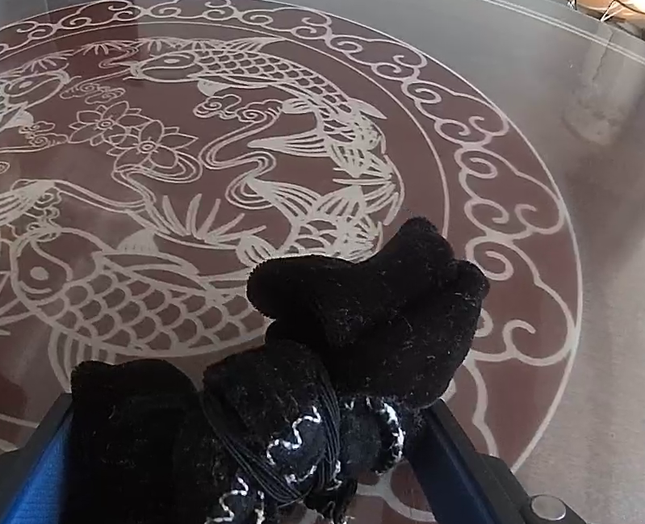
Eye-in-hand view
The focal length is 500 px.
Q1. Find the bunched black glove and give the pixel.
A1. (306, 391)

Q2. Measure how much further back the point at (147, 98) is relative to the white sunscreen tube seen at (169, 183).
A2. I don't see a white sunscreen tube.

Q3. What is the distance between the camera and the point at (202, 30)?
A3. 10.0 in from the camera.

